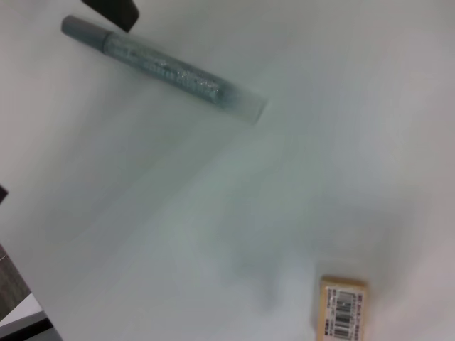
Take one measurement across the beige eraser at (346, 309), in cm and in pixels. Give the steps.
Physical span ~ 2.1 cm
Edges: (319, 308), (365, 311)
Apparent span = sqrt((365 - 319)**2 + (311 - 308)**2) = 46 px
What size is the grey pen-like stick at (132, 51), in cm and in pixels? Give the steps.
Physical span ~ 13.0 cm
Edges: (63, 19), (260, 111)
Apparent span = sqrt((260 - 63)**2 + (111 - 19)**2) = 217 px
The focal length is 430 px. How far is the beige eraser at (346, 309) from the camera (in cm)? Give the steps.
Distance = focal length * physical span / apparent span = 430 * 2.1 / 46 = 19.6 cm
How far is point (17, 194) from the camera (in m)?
0.274
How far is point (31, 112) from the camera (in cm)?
27.2
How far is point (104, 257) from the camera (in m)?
0.255
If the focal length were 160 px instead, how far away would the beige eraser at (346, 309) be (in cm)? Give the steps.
Distance = focal length * physical span / apparent span = 160 * 2.1 / 46 = 7.3 cm
